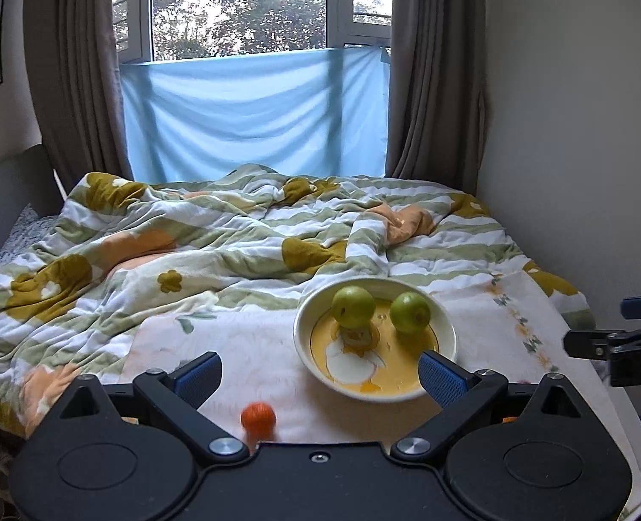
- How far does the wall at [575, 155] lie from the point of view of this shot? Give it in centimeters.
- 72.9 cm.
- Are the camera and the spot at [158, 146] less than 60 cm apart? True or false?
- False.
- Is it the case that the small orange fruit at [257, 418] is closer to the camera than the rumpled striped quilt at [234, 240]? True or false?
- True.
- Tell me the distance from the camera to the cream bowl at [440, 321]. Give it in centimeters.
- 38.2 cm.
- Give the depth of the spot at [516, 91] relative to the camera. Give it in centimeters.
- 94.5 cm.
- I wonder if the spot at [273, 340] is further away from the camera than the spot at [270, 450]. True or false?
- True.
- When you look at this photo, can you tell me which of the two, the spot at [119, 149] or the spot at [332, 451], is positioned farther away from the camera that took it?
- The spot at [119, 149].
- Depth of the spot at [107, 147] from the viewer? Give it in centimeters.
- 116.0 cm.
